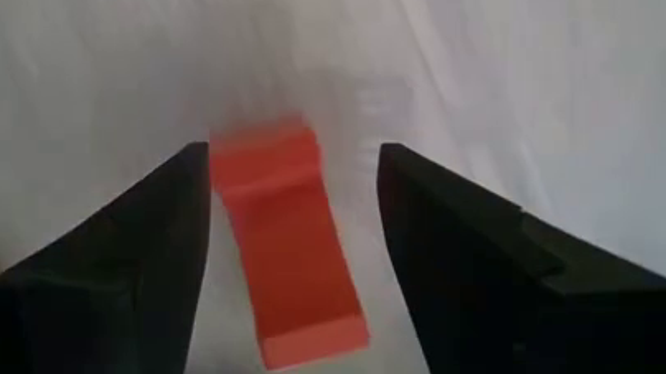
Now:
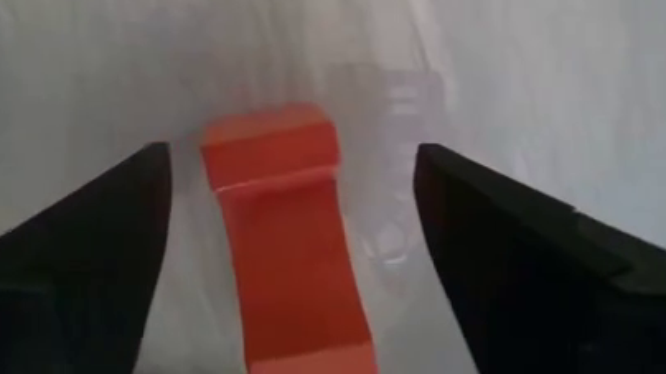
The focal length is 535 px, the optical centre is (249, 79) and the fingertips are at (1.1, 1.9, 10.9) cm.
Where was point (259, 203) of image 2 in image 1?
[258, 203]
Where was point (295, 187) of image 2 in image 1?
[287, 186]
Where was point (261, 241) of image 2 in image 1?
[262, 234]
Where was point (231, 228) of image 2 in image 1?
[236, 225]
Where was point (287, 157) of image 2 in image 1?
[279, 160]
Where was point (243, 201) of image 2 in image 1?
[244, 202]
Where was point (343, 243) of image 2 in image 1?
[334, 232]
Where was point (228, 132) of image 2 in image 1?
[226, 142]
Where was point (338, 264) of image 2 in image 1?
[330, 249]
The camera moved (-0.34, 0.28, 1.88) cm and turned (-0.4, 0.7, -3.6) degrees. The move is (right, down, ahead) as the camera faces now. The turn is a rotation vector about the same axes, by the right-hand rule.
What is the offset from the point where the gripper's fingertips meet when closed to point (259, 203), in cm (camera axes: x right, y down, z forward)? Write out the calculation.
Same point in image 1: (258, 203)
Lens distortion: small
Without the rotation = (258, 203) rotated by (0.4, -0.7, 3.6) degrees = (244, 199)
Parallax in x = 244 - 259 = -15 px
Pixels from centre = 244 - 249 = -5 px
Depth = (focal length * move right - pixels from centre * move ahead) / parallax = (535 * (-0.34) - (-5) * 1.88) / (-15) = (-181.9 - (-9.4)) / (-15) = -172.5 / (-15) = 11.5 cm
Right of the camera = (x - centre x) * depth / focal length = (259 - 249) * 11.5 / 535 = 0.2 cm
Down from the camera = (y - centre y) * depth / focal length = (203 - 79) * 11.5 / 535 = 2.7 cm
From the fingertips = (right, down, depth) - fingertips = (0.2, 2.7, 11.5) - (1.1, 1.9, 10.9) = (-0.9, 0.8, 0.6) cm
Between the fingers? yes
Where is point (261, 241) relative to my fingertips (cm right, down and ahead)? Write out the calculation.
Same point in image 1: (262, 234)
Lens distortion: small
Without the rotation = (262, 234) rotated by (0.4, -0.7, 3.6) degrees = (246, 230)
Parallax in x = 246 - 261 = -15 px
Pixels from centre = 246 - 249 = -3 px
Depth = (focal length * move right - pixels from centre * move ahead) / parallax = (535 * (-0.34) - (-3) * 1.88) / (-15) = (-181.9 - (-5.64)) / (-15) = -176.26 / (-15) = 11.8 cm
Right of the camera = (x - centre x) * depth / focal length = (261 - 249) * 11.8 / 535 = 0.3 cm
Down from the camera = (y - centre y) * depth / focal length = (241 - 79) * 11.8 / 535 = 3.6 cm
From the fingertips = (right, down, depth) - fingertips = (0.3, 3.6, 11.8) - (1.1, 1.9, 10.9) = (-0.8, 1.7, 0.9) cm
Between the fingers? no
